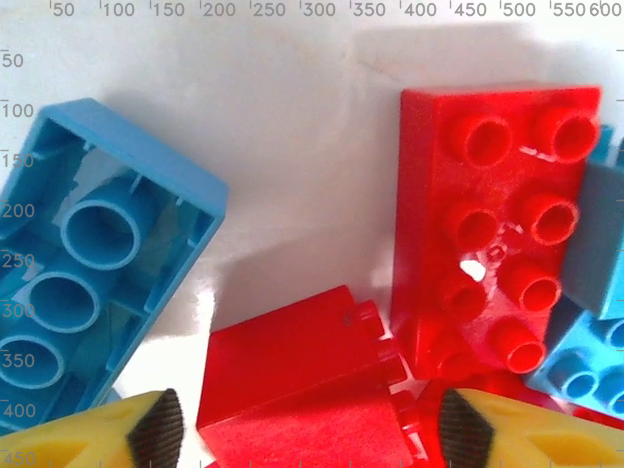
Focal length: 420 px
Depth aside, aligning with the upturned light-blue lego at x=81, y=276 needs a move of four centimetres left and four centimetres up.
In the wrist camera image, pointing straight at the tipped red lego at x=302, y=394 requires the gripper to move up.
